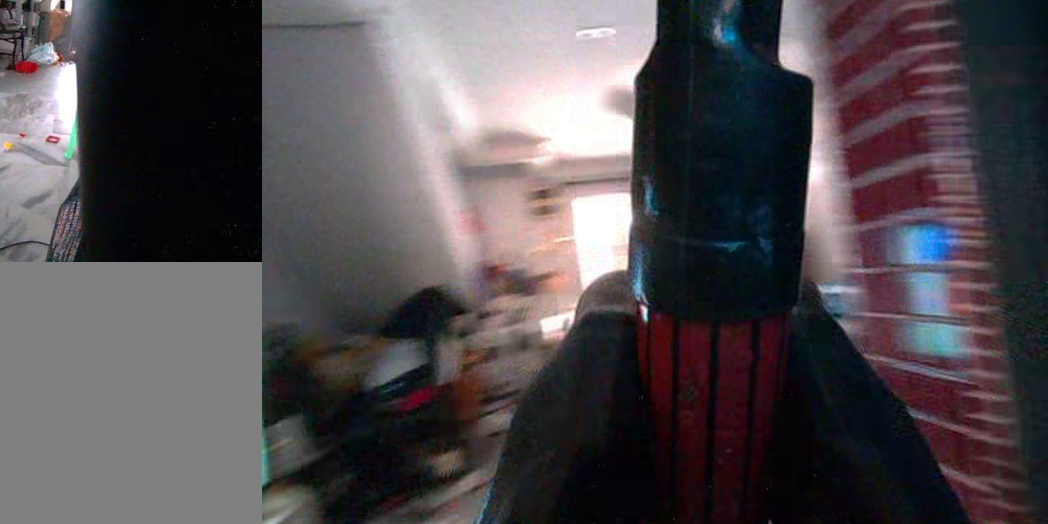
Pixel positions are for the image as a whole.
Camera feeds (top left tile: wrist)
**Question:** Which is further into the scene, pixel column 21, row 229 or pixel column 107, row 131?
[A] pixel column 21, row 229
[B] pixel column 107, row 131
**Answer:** A

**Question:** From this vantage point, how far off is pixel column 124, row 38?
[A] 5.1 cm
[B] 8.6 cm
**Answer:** A

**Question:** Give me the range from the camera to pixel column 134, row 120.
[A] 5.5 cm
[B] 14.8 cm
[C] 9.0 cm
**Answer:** A

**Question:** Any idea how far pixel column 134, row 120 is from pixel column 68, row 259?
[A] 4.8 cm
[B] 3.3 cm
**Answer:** B

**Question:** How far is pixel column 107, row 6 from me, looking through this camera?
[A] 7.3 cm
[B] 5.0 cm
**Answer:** B

